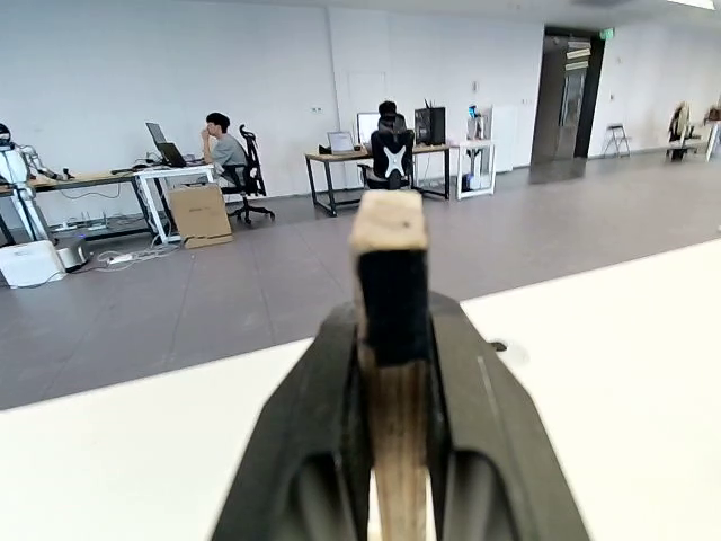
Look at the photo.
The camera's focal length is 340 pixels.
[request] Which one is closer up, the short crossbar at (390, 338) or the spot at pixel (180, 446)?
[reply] the short crossbar at (390, 338)
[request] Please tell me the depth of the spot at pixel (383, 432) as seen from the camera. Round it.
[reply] approx. 8 centimeters
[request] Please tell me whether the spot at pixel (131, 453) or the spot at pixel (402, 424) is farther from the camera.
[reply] the spot at pixel (131, 453)
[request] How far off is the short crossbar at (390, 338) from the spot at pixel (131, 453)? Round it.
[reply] approx. 39 centimeters
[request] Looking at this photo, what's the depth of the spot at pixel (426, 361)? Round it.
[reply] approx. 7 centimeters
